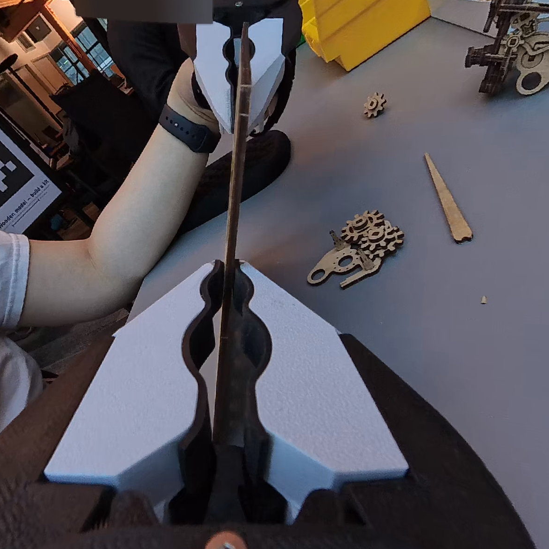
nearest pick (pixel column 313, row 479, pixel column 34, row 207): Pixel column 313, row 479
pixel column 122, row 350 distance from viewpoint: 86 mm
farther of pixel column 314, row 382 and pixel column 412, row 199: Pixel column 412, row 199
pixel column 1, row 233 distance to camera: 375 mm
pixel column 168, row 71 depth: 1123 mm
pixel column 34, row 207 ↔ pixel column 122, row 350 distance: 977 mm
